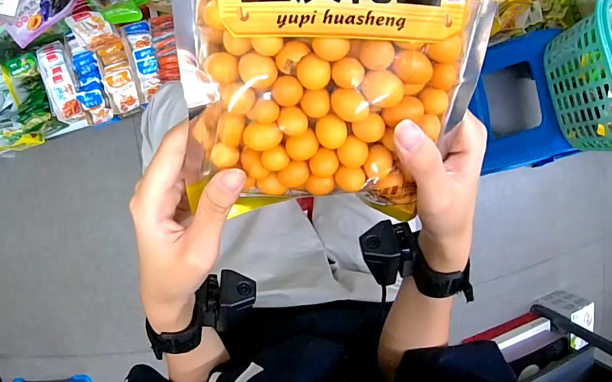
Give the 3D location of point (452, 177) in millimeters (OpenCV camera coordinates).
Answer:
(88, -8, 227)

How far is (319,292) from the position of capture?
0.49 m

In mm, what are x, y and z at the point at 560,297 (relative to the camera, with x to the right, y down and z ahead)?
(933, 378, 1201)

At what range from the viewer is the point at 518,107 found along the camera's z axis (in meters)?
1.19

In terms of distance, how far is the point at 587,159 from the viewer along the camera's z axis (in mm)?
1231

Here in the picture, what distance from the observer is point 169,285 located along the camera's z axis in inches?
9.47

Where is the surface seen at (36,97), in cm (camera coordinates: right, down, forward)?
(-64.2, -22.9, 78.7)

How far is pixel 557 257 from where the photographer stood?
1.25 m

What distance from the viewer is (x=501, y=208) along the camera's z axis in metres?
1.19

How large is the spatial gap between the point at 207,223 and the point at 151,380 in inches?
10.09

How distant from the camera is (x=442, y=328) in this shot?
0.36 metres

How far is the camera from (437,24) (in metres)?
0.16

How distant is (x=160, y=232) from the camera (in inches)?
8.53

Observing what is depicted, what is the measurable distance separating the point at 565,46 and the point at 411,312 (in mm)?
626
